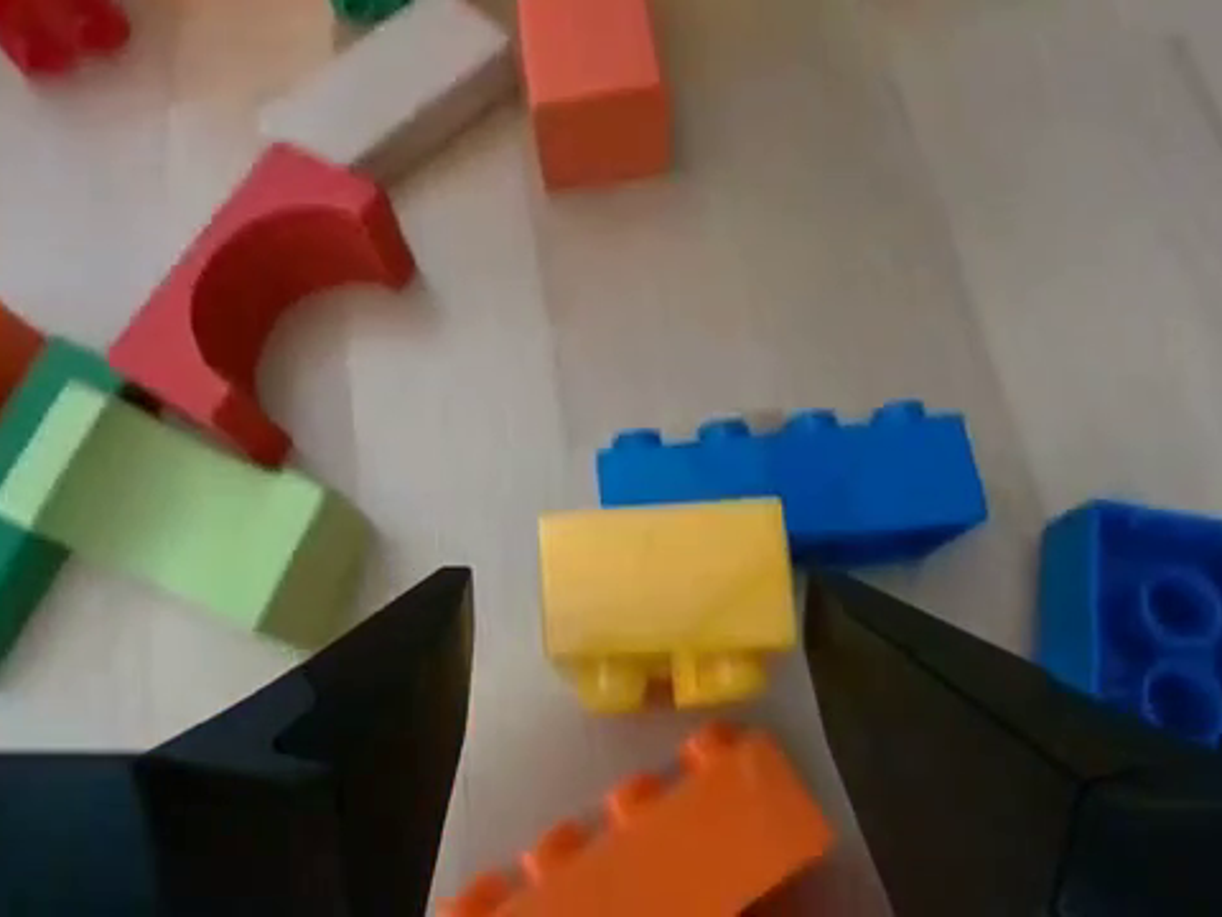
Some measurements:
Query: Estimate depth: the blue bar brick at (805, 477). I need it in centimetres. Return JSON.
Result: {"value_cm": 14.2}
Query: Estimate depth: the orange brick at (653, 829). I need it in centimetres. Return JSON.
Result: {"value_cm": 12.5}
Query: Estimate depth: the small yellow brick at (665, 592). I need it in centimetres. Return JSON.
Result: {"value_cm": 10.6}
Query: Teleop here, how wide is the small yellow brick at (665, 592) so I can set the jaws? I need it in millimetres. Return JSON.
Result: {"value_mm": 32}
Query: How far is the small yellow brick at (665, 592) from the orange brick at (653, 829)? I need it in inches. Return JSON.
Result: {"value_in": 1.7}
